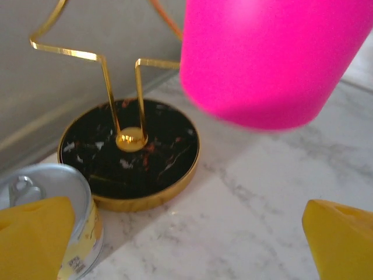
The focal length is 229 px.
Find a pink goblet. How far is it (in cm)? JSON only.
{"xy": [274, 58], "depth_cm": 9.0}
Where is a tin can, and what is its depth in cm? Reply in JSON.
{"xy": [55, 189], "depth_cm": 15.8}
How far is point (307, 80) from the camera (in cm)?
9.5
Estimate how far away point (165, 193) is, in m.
0.215
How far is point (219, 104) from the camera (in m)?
0.110
